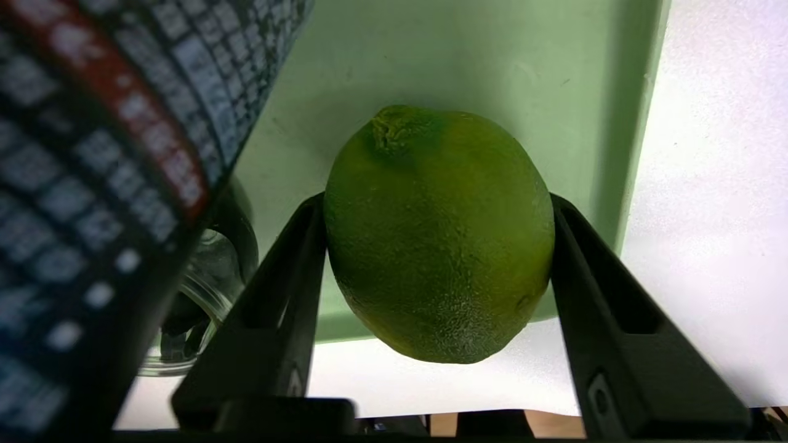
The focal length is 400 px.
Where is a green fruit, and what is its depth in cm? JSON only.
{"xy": [439, 208], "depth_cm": 8.9}
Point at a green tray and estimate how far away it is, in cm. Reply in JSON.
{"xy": [540, 63], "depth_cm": 11.4}
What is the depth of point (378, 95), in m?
0.123
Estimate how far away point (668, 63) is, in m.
0.114
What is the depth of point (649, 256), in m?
0.169
